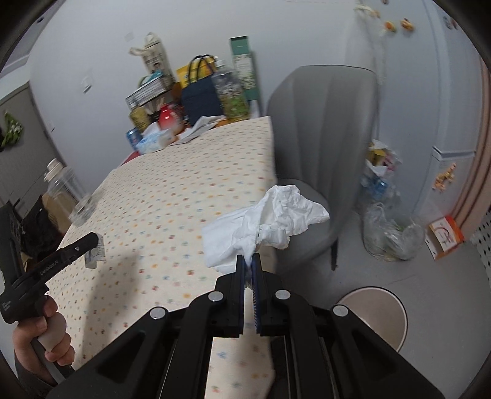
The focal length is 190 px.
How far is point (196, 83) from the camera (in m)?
0.59
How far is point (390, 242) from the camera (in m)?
0.70
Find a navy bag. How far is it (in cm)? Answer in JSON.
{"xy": [200, 100], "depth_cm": 61.6}
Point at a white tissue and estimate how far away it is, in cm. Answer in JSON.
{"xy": [284, 214], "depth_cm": 13.0}
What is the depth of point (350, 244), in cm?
94.0
